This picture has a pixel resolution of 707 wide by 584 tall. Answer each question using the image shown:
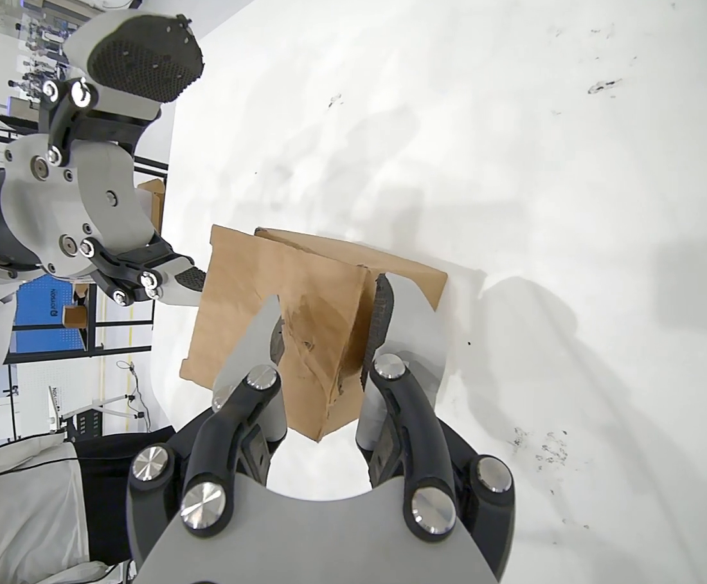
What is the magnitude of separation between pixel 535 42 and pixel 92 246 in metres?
0.255

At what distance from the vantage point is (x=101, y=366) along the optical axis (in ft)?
9.151

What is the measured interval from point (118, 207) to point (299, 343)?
0.140m

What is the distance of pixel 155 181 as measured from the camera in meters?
1.149

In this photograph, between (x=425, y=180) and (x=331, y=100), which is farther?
(x=331, y=100)

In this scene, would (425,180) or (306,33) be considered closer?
(425,180)

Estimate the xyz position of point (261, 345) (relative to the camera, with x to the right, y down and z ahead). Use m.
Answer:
(-0.032, 0.018, 0.102)

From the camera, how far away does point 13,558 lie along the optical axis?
593mm

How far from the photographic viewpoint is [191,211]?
426 mm

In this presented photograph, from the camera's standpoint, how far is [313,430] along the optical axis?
5.05 inches

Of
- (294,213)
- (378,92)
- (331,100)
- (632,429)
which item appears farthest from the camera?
(294,213)

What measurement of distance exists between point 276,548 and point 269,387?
0.125 feet

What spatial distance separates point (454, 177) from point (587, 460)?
0.508 feet

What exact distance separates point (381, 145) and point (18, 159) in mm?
205

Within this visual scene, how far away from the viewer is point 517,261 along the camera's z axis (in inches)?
6.17

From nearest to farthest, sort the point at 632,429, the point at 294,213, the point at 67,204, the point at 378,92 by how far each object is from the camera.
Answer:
1. the point at 632,429
2. the point at 67,204
3. the point at 378,92
4. the point at 294,213

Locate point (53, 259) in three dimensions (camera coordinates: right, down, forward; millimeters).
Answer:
(-173, -19, 162)

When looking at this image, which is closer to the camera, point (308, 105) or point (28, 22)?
point (308, 105)

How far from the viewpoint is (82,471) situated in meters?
0.793

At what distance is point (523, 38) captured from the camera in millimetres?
152

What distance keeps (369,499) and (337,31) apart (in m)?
0.306

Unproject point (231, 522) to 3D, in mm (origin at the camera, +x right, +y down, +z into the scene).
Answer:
(-23, 43, 55)

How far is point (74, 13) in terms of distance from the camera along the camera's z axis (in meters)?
2.383
